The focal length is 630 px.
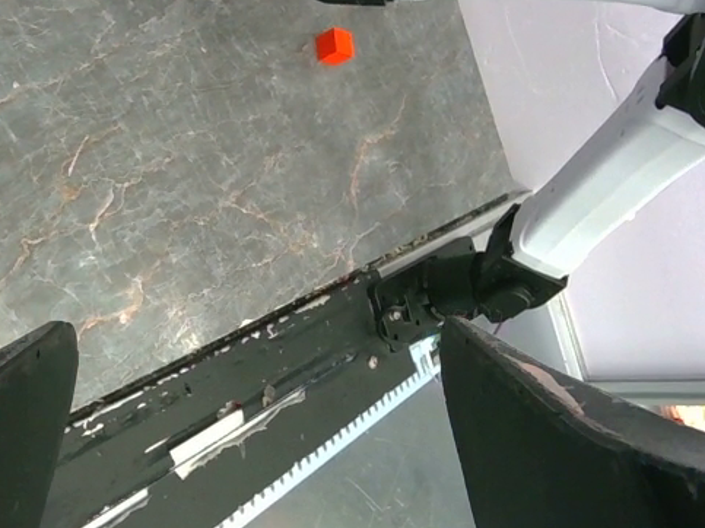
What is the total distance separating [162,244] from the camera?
1.473 feet

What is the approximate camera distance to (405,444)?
0.628 meters

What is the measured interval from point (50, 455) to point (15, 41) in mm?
359

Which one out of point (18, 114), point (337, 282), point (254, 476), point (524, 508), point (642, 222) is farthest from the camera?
point (642, 222)

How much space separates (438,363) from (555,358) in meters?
0.277

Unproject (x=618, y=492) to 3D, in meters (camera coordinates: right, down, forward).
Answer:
(0.030, 0.026, 0.079)

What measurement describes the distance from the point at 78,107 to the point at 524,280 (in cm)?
39.9

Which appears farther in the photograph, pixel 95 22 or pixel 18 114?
pixel 95 22

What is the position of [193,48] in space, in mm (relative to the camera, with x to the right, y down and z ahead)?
(-130, -176, 497)

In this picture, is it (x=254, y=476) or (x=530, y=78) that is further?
(x=530, y=78)

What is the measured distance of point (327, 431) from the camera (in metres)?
0.547

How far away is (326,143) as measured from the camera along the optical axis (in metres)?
0.607

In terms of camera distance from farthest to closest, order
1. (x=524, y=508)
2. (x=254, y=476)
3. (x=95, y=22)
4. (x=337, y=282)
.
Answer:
(x=337, y=282)
(x=254, y=476)
(x=95, y=22)
(x=524, y=508)

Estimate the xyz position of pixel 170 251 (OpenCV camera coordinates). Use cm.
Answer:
(-13.6, -0.9, 45.4)

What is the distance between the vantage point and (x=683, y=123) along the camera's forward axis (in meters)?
0.417

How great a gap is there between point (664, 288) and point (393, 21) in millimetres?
485

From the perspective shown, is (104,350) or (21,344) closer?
(21,344)

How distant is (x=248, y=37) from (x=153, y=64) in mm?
112

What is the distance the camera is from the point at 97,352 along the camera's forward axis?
0.399 m

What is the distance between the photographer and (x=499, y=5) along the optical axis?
2.814 feet

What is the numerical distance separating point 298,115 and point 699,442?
0.533 m

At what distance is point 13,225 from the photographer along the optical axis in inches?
14.46

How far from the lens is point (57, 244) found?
1.273 ft
